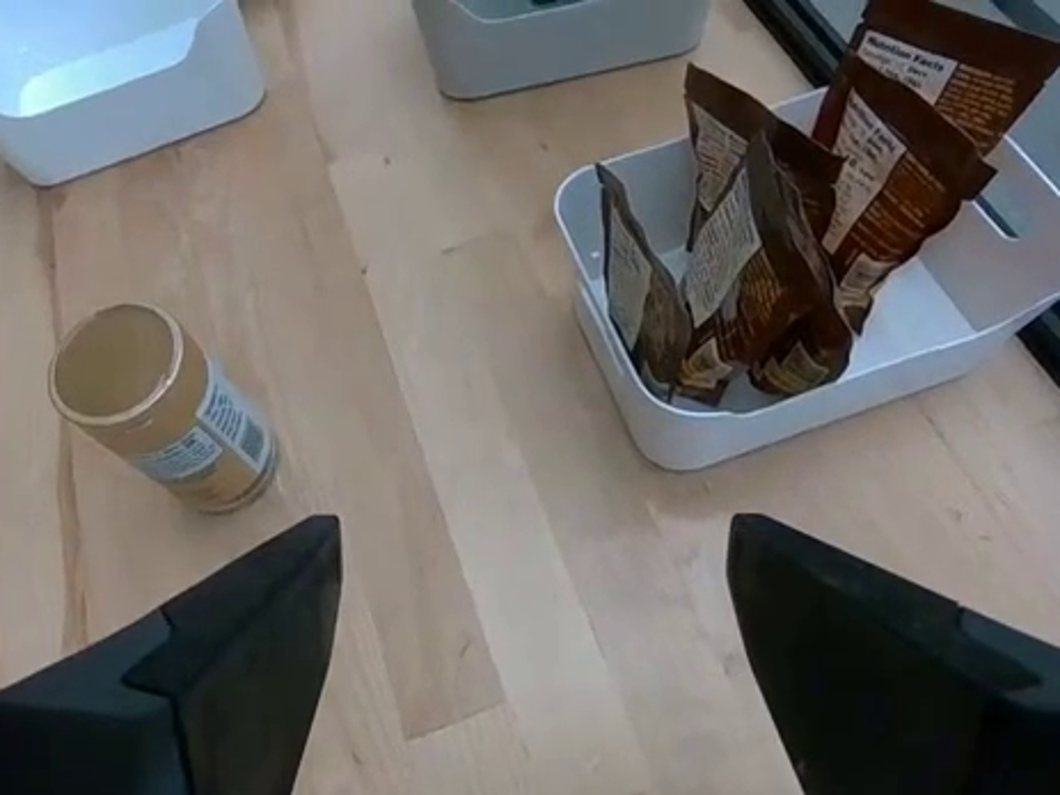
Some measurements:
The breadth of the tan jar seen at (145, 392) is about 2in.
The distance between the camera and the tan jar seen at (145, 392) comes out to 12in.
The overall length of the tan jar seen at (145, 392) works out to 5in.
